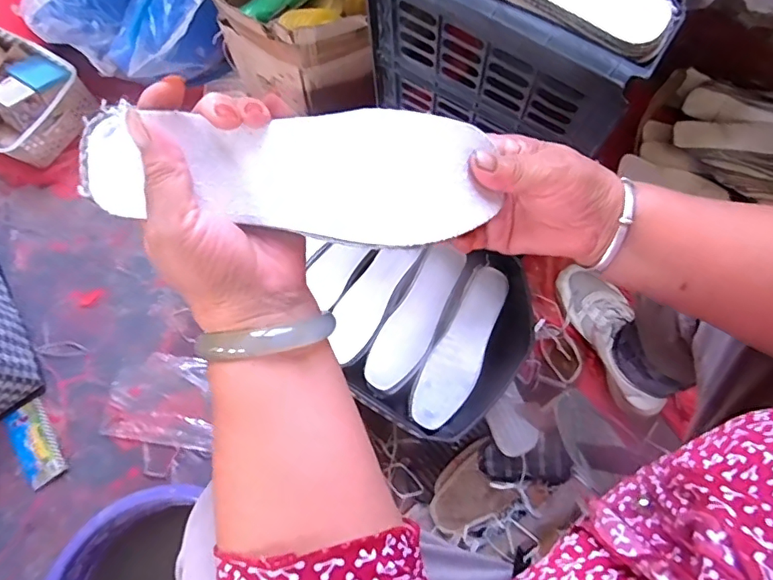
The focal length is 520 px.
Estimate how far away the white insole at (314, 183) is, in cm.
27.5
